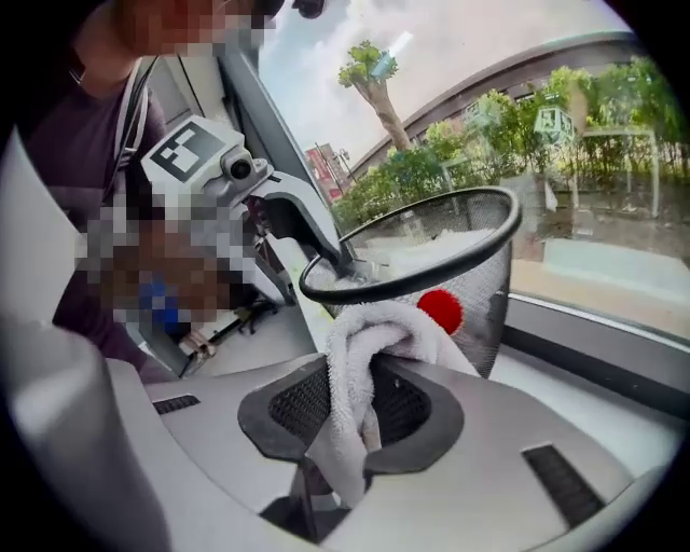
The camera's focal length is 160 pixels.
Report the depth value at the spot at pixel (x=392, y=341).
8.7 cm.
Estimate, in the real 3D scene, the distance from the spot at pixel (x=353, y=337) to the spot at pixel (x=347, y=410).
4.4 cm.
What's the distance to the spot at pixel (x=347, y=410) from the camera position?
7.9 cm.
